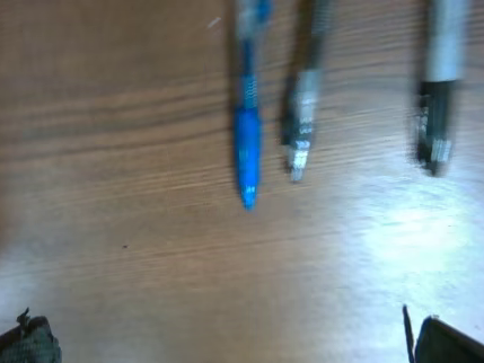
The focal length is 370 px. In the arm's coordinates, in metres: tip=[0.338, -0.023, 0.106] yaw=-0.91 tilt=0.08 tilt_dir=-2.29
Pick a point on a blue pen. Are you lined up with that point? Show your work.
Blue pen: pixel (245, 152)
Going straight down, the gripper lands at: (233, 161)
Error right in the picture ≈ 0.006 m
Error up in the picture ≈ 0.006 m
Picture right, in the arm's axes = (cos(yaw), sin(yaw)) = (cos(-0.91), sin(-0.91)) = (0.614, -0.790)
Picture up, in the arm's axes = (-sin(yaw), cos(yaw)) = (0.790, 0.614)
Move = error right × picture right + error up × picture up = 0.006 × (0.614, -0.790) + 0.006 × (0.790, 0.614) = (0.008, -0.001) m
Goal = tip + move = (0.338, -0.023) + (0.008, -0.001) = (0.346, -0.024) m
Distance to move = √(0.008² + (-0.001)²) = 0.008 m
Lined up (within 0.02 m)? 0.008 < 0.02, so yes
